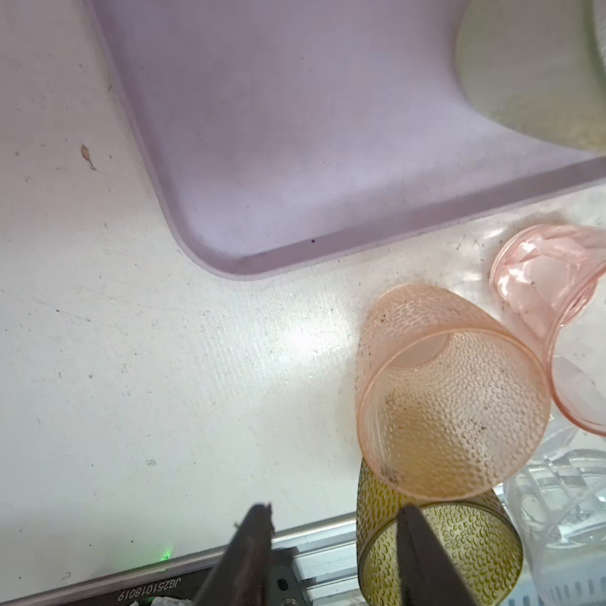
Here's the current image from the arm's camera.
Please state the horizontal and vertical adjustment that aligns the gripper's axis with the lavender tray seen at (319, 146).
left: 0.003 m, up: 0.061 m
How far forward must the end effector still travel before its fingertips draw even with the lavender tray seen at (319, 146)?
approx. 0.140 m
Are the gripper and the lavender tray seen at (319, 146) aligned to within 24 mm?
no
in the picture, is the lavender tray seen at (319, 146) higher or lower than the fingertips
higher
